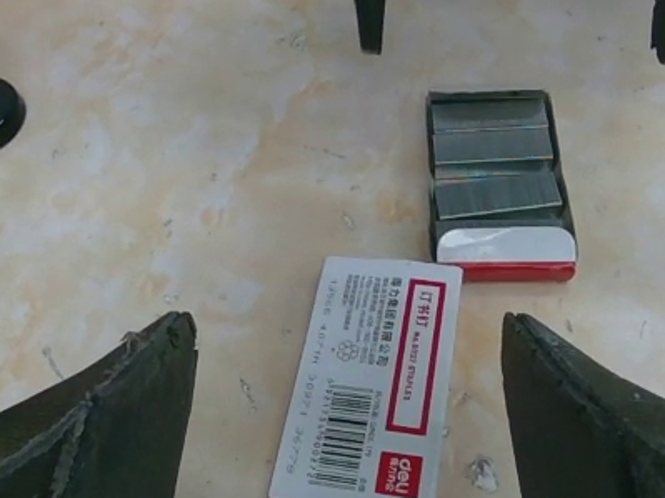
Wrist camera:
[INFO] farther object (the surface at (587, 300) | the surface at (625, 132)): the surface at (625, 132)
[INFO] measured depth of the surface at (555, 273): 20 cm
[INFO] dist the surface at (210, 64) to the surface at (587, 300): 16 cm
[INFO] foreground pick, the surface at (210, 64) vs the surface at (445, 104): the surface at (445, 104)
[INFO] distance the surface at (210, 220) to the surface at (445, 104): 8 cm
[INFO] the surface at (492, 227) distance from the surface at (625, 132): 7 cm
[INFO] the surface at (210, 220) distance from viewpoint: 23 cm
